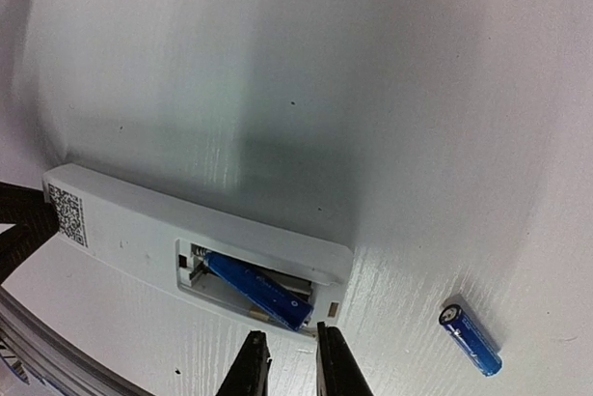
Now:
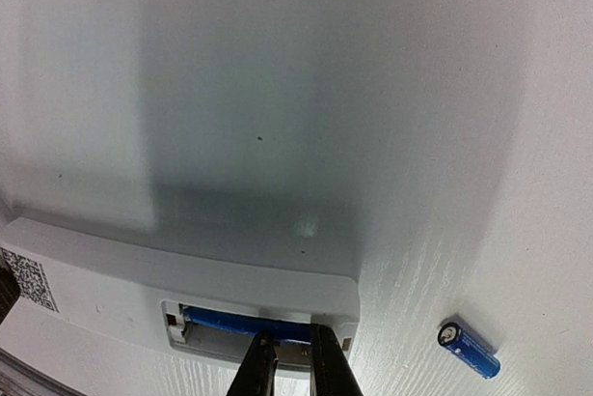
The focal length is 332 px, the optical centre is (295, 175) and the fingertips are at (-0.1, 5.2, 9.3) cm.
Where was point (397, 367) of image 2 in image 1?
[399, 351]
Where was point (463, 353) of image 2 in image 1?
[462, 336]
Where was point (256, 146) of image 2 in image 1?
[290, 109]
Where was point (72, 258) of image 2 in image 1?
[108, 196]
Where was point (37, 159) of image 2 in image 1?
[100, 113]
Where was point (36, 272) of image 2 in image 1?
[75, 207]
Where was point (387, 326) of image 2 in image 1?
[388, 302]
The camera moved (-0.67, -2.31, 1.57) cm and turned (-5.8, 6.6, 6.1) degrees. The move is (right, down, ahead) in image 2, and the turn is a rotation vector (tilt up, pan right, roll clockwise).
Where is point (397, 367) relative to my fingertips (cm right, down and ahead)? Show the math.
Match in image 1: (399, 351)
Lens distortion: too large to triangulate
Depth ≈ 12.0 cm
Right of the camera ≈ 4.4 cm
Down from the camera ≈ 8.1 cm
Offset = (right, down, depth) − fingertips = (4.4, 8.1, 12.0) − (-0.1, 5.2, 9.3) = (4.5, 2.9, 2.7) cm
Would closing now pinch that exact spot? no
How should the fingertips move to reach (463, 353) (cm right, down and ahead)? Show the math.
Match in image 1: (462, 336)
Lens distortion: too large to triangulate
Depth ≈ 10.3 cm
Right of the camera ≈ 6.4 cm
Down from the camera ≈ 6.8 cm
Offset = (right, down, depth) − fingertips = (6.4, 6.8, 10.3) − (-0.1, 5.2, 9.3) = (6.5, 1.6, 1.0) cm
Would closing now pinch that exact spot? no
